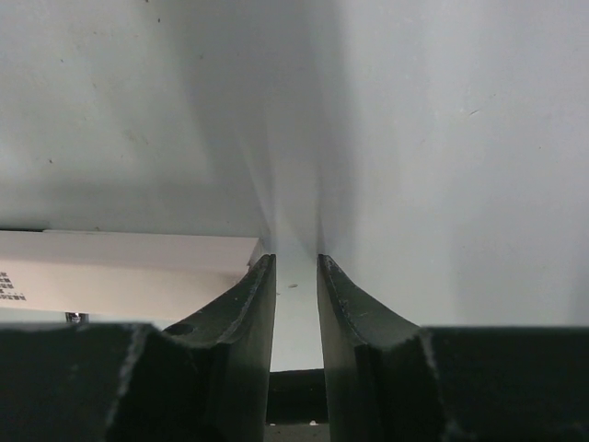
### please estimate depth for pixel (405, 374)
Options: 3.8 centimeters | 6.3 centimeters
3.8 centimeters

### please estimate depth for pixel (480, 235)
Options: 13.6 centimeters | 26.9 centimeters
13.6 centimeters

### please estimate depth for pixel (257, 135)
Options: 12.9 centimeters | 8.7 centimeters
12.9 centimeters

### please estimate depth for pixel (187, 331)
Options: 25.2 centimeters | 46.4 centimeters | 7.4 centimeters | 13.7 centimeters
7.4 centimeters

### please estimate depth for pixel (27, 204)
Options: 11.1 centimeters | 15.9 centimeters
15.9 centimeters

